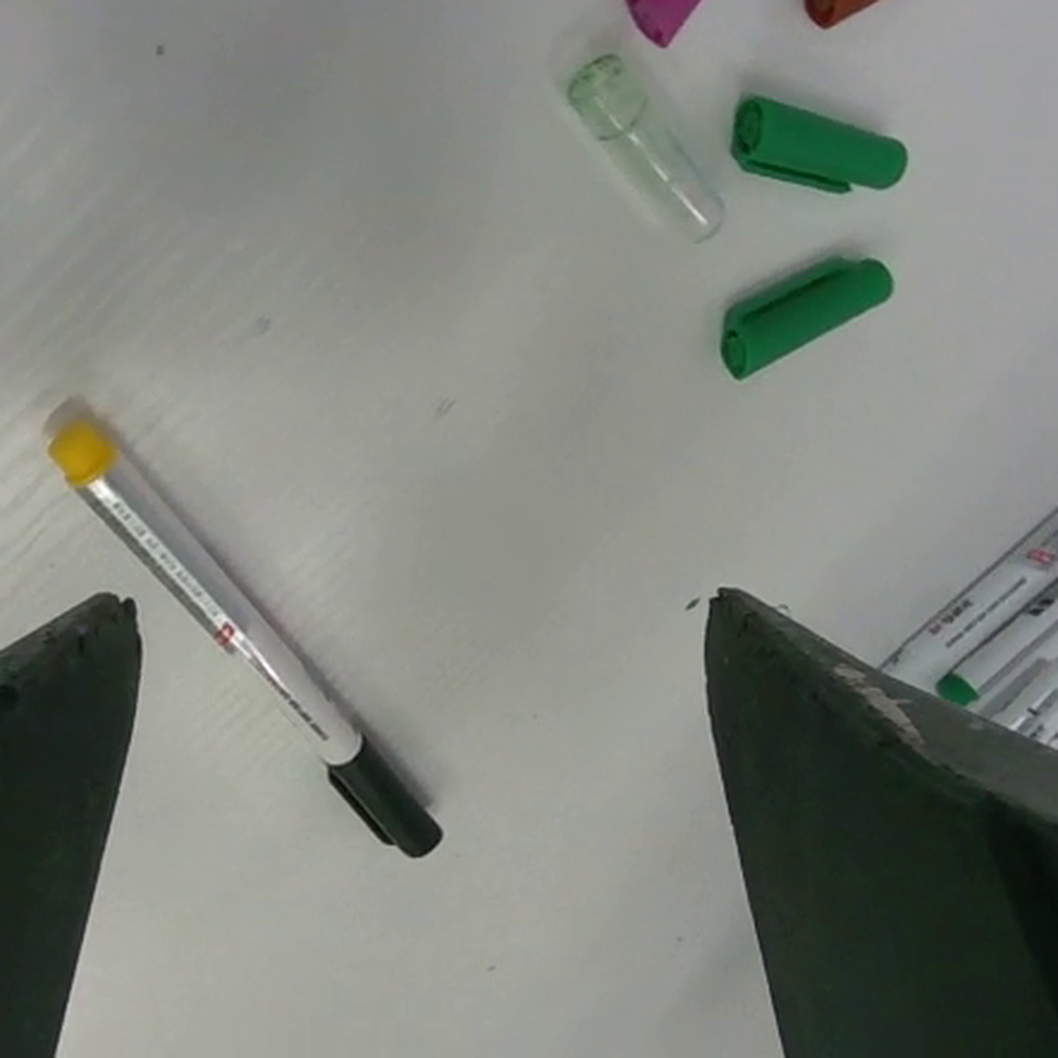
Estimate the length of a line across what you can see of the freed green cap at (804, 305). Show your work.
True size ≈ 4.2 cm
Edges: (722, 351), (881, 263)
Size in the image = sqrt((881 - 722)^2 + (351 - 263)^2) = 182 px
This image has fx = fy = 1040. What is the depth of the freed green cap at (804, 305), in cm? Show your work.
Depth = focal length * true size / size in the image = 1040 * 4.2 / 182 = 24.0 cm
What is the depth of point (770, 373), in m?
0.24
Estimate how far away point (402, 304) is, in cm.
20.1
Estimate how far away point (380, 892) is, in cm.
27.3
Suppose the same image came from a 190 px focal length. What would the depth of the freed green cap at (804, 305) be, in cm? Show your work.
Depth = focal length * true size / size in the image = 190 * 4.2 / 182 = 4.4 cm
